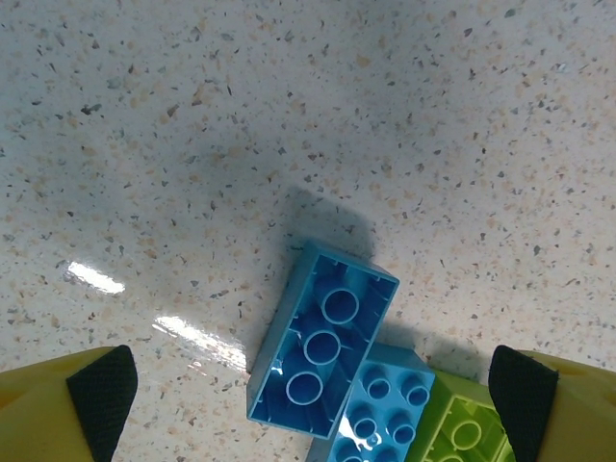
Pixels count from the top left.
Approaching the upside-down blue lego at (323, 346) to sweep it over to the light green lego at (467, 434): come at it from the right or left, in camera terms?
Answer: Left
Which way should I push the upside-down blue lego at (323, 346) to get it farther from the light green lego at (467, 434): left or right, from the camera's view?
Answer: Left
